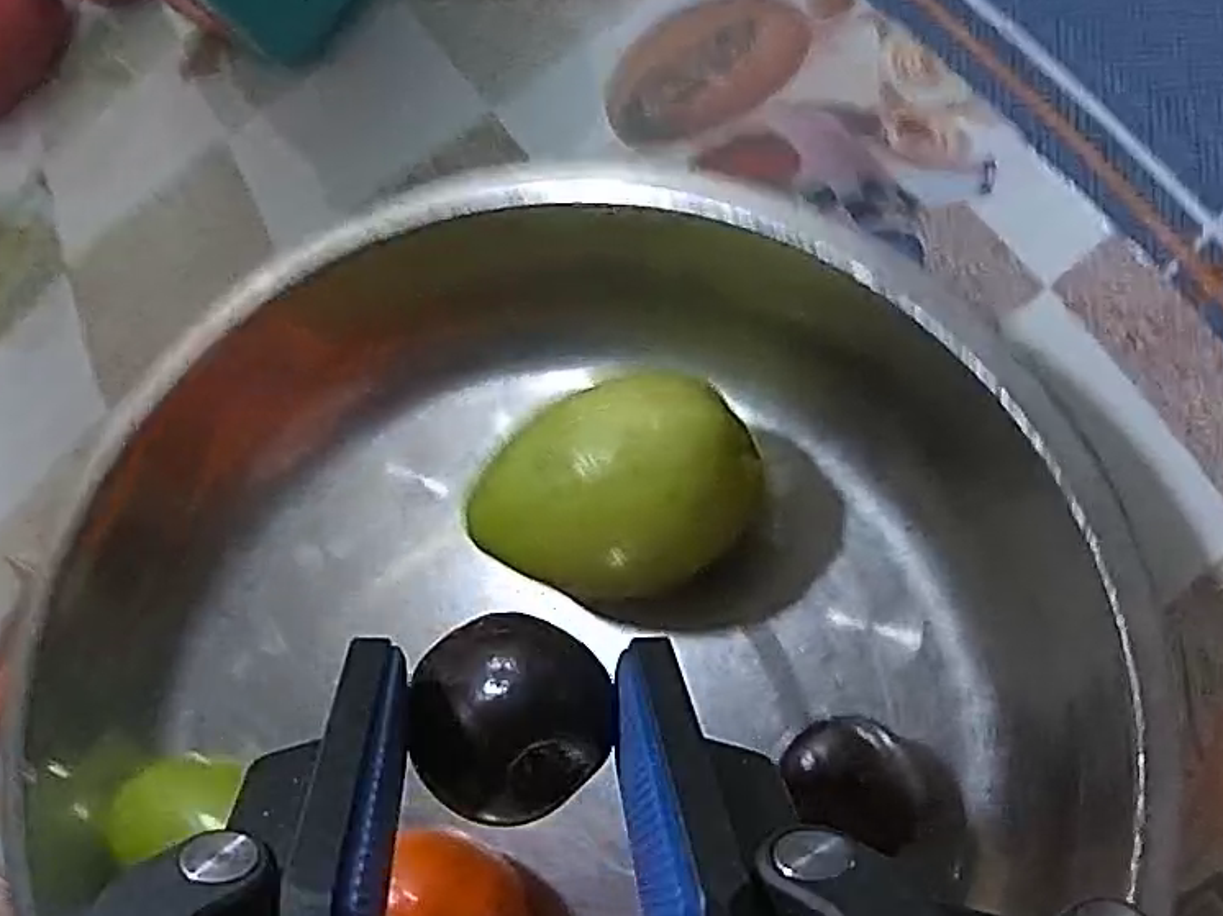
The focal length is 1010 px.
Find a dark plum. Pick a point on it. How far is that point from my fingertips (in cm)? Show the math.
Where the fingertips would meet: at (506, 687), depth ≈ 12.9 cm
Dark plum: at (509, 716), depth ≈ 11.5 cm
Forward = object depth − fingertip depth = 11.5 − 12.9 = -1.4 cm
Right of the fingertips ≈ 0.0 cm
Down from the fingertips ≈ 0.0 cm
Straight-line distance = √(forward² + right² + down²) = √((-1.4)² + 0.0² + 0.0²) = 1.4 cm
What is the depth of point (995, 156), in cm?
18.8
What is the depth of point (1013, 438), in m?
0.143
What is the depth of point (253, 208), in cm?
27.2
